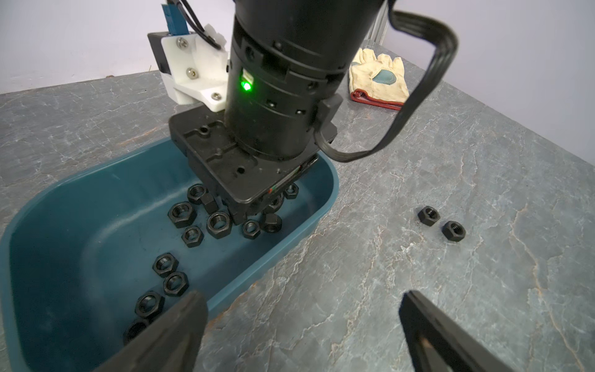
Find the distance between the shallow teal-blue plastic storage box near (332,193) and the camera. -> about 19.6 centimetres
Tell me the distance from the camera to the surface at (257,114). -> about 9.7 centimetres
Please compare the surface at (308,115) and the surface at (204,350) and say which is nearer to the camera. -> the surface at (308,115)
